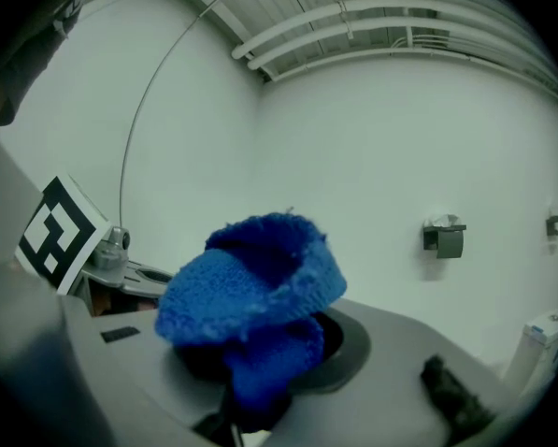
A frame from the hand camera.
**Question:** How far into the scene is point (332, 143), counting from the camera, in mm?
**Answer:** 733

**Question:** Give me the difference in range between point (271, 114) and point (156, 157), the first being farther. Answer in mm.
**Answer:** 536

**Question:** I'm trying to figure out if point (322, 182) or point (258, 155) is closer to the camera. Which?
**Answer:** point (322, 182)

